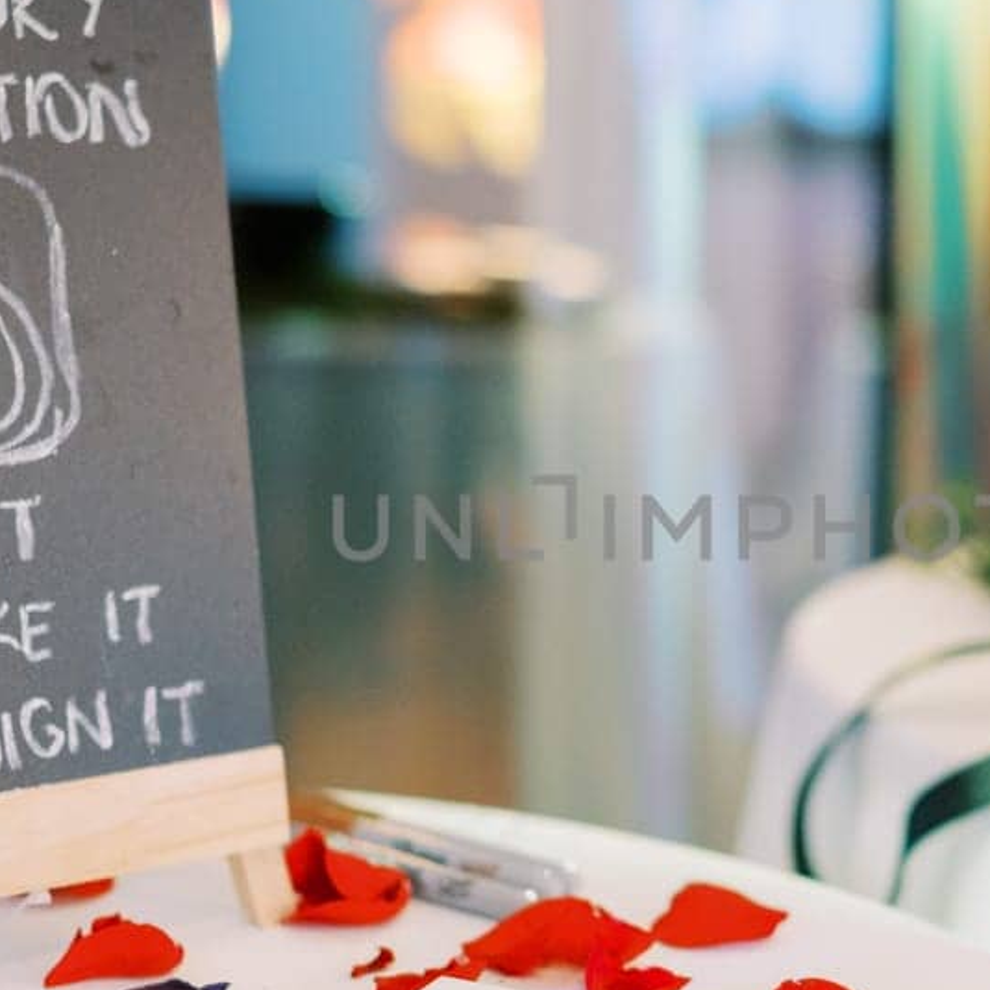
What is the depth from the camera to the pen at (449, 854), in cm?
95.9
